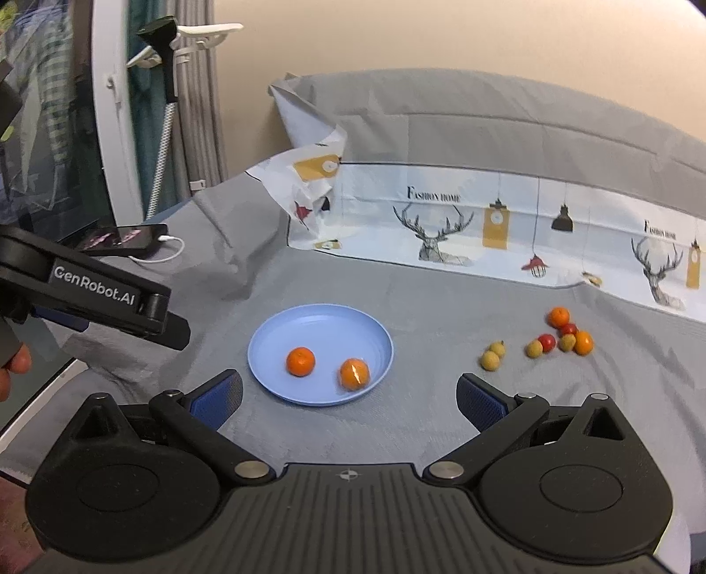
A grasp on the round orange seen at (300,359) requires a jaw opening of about 3.8 centimeters.
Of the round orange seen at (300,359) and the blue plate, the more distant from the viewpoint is the blue plate.
